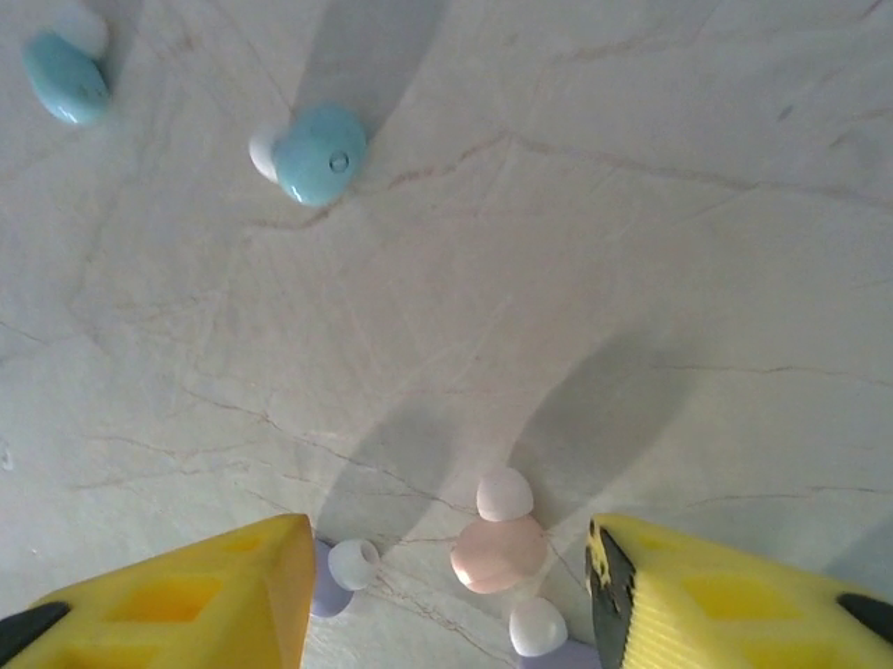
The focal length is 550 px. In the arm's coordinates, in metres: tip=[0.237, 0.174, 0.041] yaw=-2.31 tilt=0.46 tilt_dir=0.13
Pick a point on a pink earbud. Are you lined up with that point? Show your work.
Pink earbud: at (500, 551)
Going straight down, the gripper lands at: (499, 468)
Gap right in the picture ≈ 0.001 m
Gap up in the picture ≈ -0.016 m
Picture right, in the arm's axes = (cos(yaw), sin(yaw)) = (cos(-2.31), sin(-2.31)) = (-0.674, -0.739)
Picture up, in the arm's axes = (-sin(yaw), cos(yaw)) = (0.739, -0.674)
Move = gap right × picture right + gap up × picture up = 0.001 × (-0.674, -0.739) + (-0.016) × (0.739, -0.674) = (-0.012, 0.010) m
Goal = tip + move = (0.237, 0.174) + (-0.012, 0.010) = (0.225, 0.184) m
Length of the move = √((-0.012)² + 0.010²) = 0.016 m
Lined up (within 0.02 m)? 0.016 < 0.02, so yes
